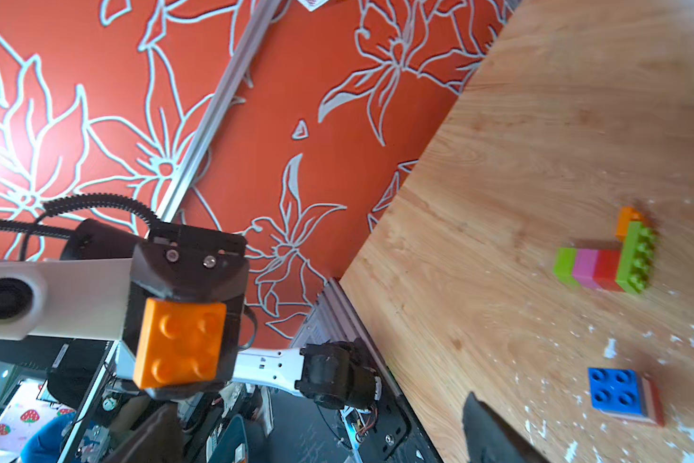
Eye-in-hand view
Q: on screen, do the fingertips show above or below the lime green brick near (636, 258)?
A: Below
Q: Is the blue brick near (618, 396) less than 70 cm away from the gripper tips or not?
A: Yes
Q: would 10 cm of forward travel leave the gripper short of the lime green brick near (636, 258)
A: Yes
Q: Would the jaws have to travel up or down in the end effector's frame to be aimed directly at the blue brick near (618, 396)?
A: down
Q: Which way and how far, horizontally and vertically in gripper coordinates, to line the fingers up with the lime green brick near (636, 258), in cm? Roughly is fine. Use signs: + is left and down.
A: (-31, 7)
